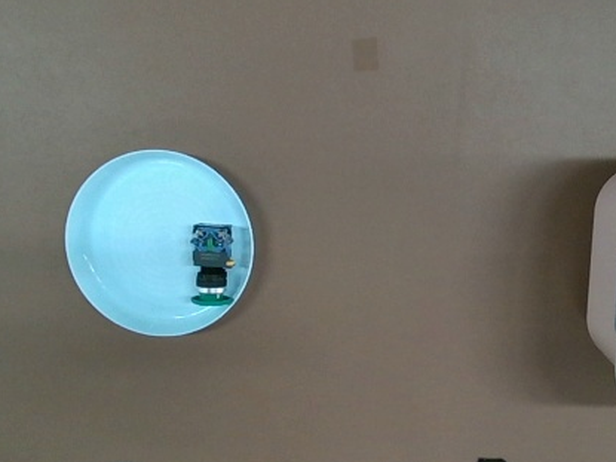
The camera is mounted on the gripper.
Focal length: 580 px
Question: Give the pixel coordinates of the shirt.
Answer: I'd need a view that shows the shirt, and this one doesn't.

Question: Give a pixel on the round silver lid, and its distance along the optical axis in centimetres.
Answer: I don't see a round silver lid.

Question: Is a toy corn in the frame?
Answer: No.

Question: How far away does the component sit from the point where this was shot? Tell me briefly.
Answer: The camera is 55.6 centimeters from the component.

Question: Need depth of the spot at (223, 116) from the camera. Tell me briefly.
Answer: Close to 56.9 centimeters.

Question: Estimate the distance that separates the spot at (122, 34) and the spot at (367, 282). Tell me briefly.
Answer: They're about 33.7 centimeters apart.

